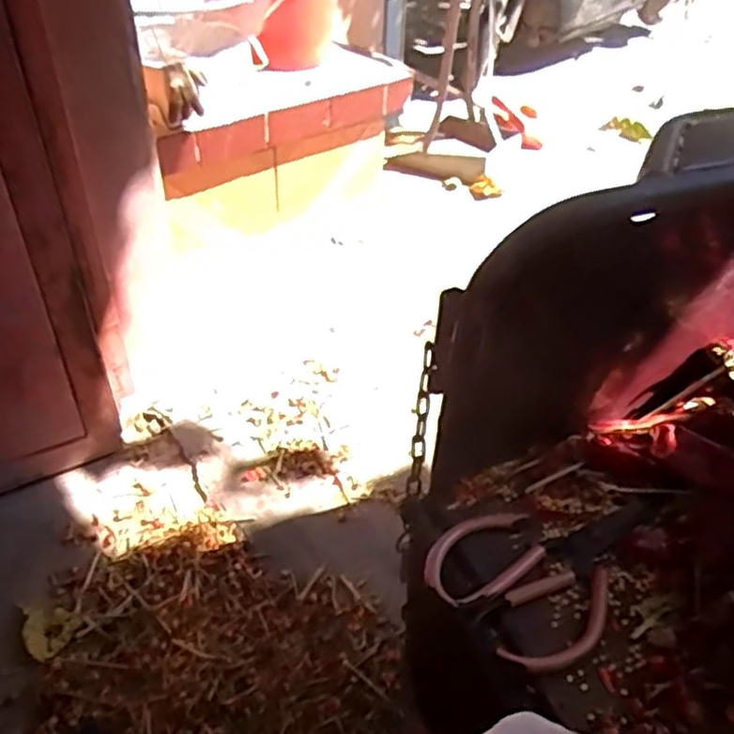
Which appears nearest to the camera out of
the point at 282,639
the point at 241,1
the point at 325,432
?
the point at 282,639

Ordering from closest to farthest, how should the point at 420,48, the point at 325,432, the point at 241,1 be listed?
1. the point at 325,432
2. the point at 241,1
3. the point at 420,48

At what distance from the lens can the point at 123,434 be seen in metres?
1.064

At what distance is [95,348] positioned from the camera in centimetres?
99.2

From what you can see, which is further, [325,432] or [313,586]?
[325,432]

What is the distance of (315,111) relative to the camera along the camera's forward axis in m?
1.497

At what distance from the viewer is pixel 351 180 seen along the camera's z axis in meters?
1.636

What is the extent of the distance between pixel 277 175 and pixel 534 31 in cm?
131.9

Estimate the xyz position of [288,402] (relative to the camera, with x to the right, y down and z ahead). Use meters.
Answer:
(-0.129, 0.058, 1.191)

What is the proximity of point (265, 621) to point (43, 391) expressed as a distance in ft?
1.371

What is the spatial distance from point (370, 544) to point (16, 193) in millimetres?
634

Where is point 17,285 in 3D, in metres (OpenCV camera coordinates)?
(-0.427, -0.099, 0.883)

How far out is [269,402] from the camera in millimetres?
1196

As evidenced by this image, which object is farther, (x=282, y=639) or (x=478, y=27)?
(x=478, y=27)

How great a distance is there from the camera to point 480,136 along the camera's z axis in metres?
1.940

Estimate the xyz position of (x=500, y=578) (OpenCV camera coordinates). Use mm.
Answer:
(85, 134, 459)

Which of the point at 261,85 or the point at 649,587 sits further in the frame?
the point at 261,85

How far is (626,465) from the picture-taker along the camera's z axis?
525 mm

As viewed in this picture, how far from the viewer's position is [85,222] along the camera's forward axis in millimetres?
984

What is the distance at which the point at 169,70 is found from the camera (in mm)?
1256

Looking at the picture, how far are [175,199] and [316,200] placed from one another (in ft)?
1.064

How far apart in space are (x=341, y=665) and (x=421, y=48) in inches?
90.20

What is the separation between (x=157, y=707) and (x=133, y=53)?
827 millimetres
